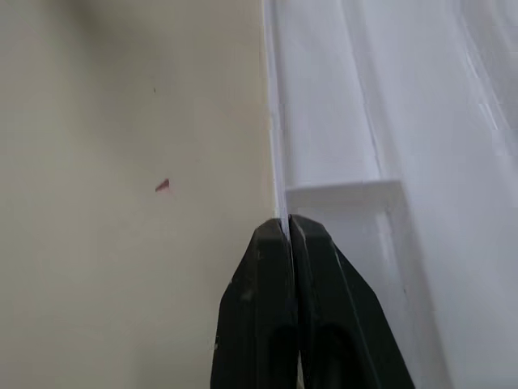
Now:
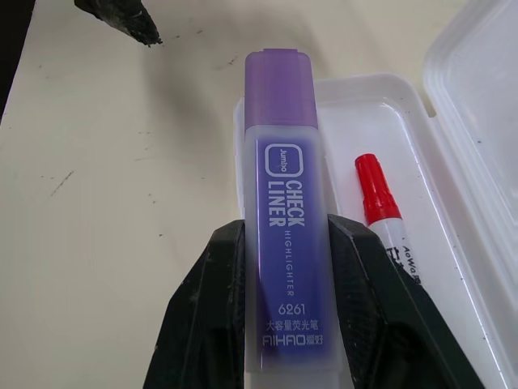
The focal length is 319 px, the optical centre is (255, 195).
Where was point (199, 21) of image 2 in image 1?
out of view
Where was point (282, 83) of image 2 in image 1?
out of view
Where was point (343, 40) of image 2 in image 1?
out of view
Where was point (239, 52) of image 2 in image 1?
out of view
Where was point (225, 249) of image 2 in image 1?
on the gripper
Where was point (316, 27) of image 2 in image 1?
out of view
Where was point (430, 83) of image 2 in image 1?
out of view
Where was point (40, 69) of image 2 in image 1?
out of view
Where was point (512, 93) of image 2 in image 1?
out of view
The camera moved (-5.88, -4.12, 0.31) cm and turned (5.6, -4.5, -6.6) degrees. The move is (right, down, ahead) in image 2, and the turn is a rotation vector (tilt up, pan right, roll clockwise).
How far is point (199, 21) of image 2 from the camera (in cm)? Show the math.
Same point in image 1: out of view, so can't triangulate
Depth by eye ≈ 21.8 cm
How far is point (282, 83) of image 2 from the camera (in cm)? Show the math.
Same point in image 1: out of view, so can't triangulate
Depth by eye ≈ 10.8 cm
